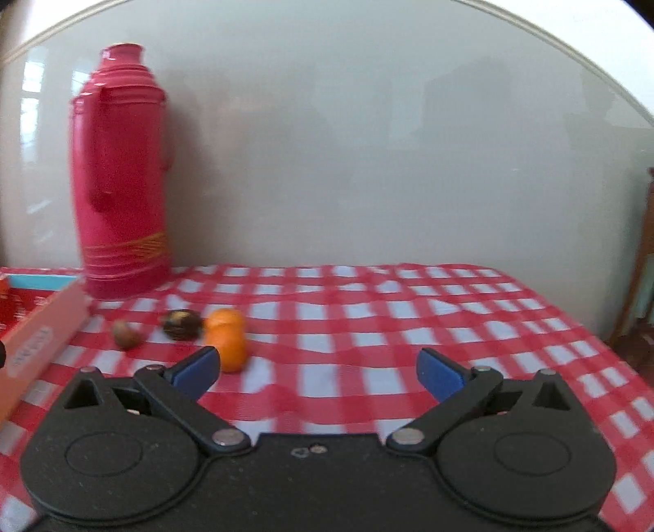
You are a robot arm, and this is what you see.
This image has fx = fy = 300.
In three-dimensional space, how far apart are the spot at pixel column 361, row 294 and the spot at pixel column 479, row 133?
36.4 centimetres.

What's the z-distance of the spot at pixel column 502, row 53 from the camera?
38.2 centimetres.

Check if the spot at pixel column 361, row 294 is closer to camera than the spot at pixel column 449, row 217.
Yes.

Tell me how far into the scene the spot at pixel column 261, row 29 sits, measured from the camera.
36.2 centimetres.

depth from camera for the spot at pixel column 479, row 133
44.4 centimetres.

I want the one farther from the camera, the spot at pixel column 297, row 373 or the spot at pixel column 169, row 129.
The spot at pixel column 169, row 129.

